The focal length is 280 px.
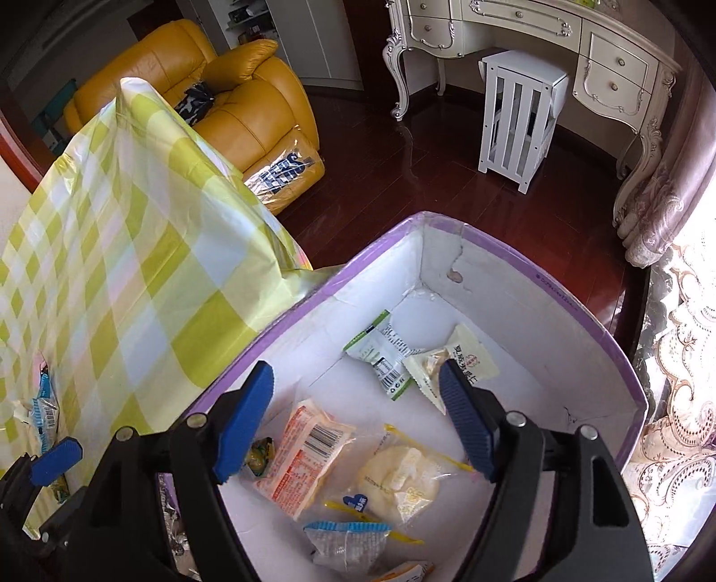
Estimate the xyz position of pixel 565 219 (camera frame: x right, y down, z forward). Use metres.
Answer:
(0.795, -0.289, 0.800)

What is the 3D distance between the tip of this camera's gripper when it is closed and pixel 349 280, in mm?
82

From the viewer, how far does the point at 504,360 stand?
0.242 m

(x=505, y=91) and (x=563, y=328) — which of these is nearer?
(x=563, y=328)

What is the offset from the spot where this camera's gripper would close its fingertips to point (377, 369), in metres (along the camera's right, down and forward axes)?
(0.018, 0.031, 0.116)

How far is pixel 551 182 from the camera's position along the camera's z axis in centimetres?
88.5

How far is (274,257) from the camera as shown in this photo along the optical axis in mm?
171

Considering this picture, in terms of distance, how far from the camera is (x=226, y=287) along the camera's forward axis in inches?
6.79

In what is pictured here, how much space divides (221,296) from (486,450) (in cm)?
17.3

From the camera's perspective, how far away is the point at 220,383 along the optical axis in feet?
0.560

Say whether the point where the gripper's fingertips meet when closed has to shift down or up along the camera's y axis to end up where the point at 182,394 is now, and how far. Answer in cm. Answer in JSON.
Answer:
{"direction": "down", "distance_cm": 3.0}

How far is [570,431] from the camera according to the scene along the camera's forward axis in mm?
188

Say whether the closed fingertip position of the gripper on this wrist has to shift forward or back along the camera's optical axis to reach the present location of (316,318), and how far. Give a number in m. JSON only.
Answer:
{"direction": "forward", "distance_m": 0.075}

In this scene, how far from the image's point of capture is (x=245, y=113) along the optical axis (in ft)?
2.325

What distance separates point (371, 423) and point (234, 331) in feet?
0.507

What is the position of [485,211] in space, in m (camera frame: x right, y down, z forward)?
(0.459, -0.298, 0.880)

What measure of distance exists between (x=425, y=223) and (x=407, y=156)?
1.049 metres

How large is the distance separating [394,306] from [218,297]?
0.583 ft

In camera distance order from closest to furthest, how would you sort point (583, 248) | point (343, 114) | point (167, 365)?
point (167, 365)
point (583, 248)
point (343, 114)

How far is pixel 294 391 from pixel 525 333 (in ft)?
0.732

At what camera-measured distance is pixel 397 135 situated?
1164mm

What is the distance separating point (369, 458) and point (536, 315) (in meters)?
0.179

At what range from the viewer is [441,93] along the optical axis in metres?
1.288

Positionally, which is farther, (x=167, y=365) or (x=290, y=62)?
(x=290, y=62)

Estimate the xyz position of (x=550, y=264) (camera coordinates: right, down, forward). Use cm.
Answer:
(63.9, -10.1, 74.5)

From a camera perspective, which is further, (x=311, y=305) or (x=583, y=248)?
(x=583, y=248)

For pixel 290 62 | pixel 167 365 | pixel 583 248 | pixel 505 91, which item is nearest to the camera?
pixel 167 365
